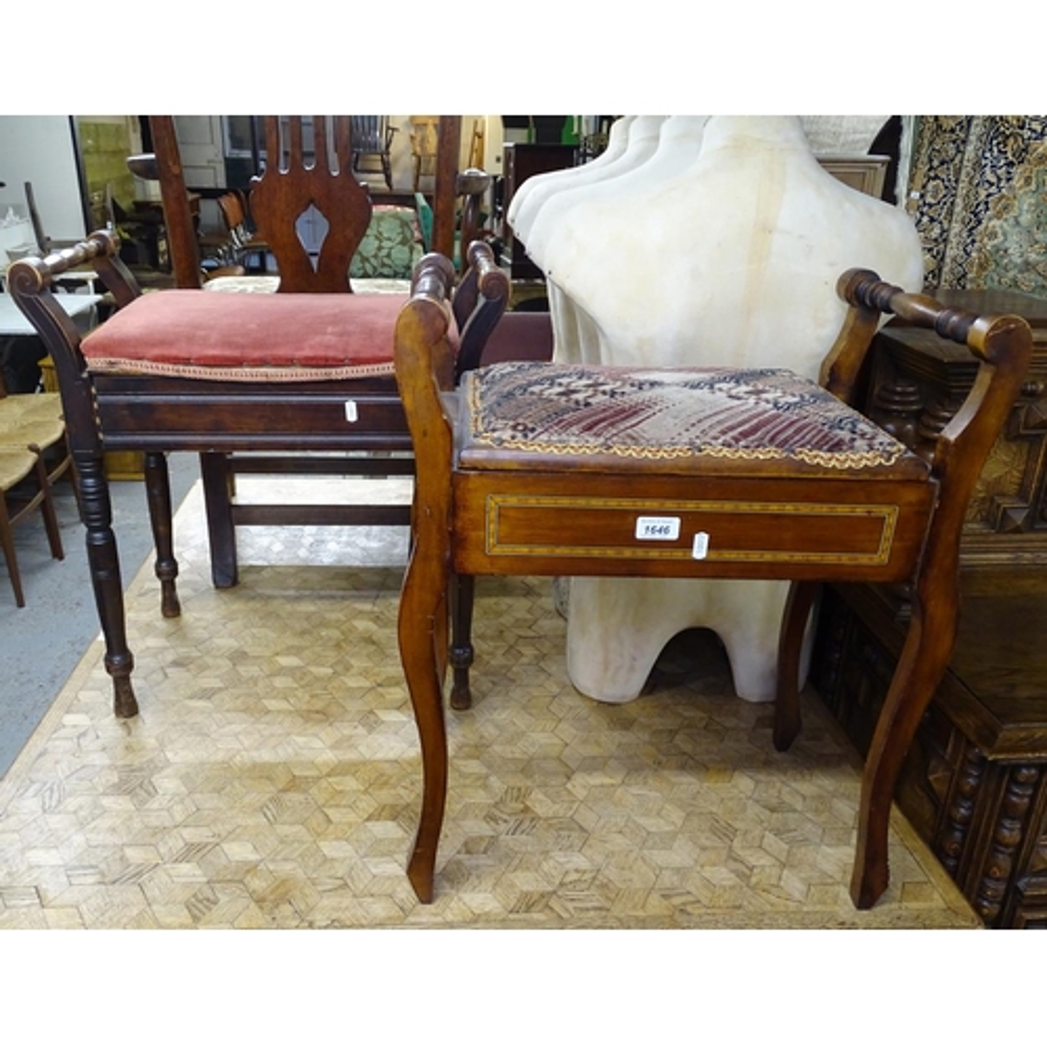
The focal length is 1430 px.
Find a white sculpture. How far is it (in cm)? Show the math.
Position in the image: (702, 302)
Edges: (635, 696), (736, 118)
Span in the image = sqrt((736 - 635)^2 + (696 - 118)^2) = 587 px
Physical span: about 67.3 cm
Distance from the camera = focal length * physical span / span in the image = 1430 * 67.3 / 587 = 164.0 cm
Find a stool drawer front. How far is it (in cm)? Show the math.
Position in the image: (689, 528)
Edges: (455, 524), (920, 528)
Span in the image = sqrt((920 - 455)^2 + (528 - 524)^2) = 465 px
Physical span: about 42.8 cm
Distance from the camera = focal length * physical span / span in the image = 1430 * 42.8 / 465 = 131.6 cm
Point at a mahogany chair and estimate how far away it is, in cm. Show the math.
Position in the image: (692, 503)
Edges: (415, 503), (968, 497)
Span in the image = sqrt((968 - 415)^2 + (503 - 497)^2) = 553 px
Physical span: about 51.0 cm
Distance from the camera = focal length * physical span / span in the image = 1430 * 51.0 / 553 = 131.9 cm
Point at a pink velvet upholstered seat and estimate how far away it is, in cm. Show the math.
Position in the image: (250, 338)
Edges: (82, 342), (392, 329)
Span in the image = sqrt((392 - 82)^2 + (342 - 329)^2) = 310 px
Physical span: about 34.9 cm
Distance from the camera = focal length * physical span / span in the image = 1430 * 34.9 / 310 = 161.0 cm
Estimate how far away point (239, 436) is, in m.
1.640
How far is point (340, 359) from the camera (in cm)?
160.1
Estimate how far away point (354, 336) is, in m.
1.626
